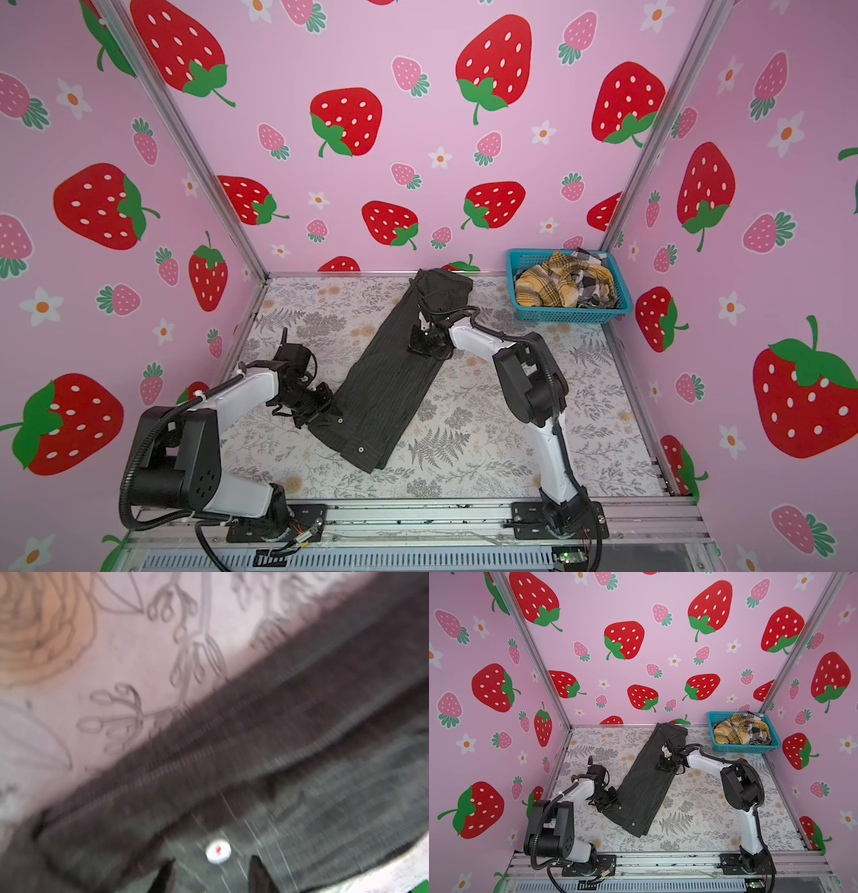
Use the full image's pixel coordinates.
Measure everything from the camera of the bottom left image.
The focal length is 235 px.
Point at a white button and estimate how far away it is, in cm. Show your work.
Position in the image: (218, 852)
Edge pixels: (206, 855), (231, 847)
Size in the image = √((231 - 206)² + (855 - 847)²) = 26 px
Real size ≈ 1.1 cm
Depth = focal length × real size / size in the image = 235 × 1.1 / 26 = 9.9 cm
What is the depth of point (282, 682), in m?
0.069
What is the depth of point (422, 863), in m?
0.414
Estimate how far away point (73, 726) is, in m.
0.060
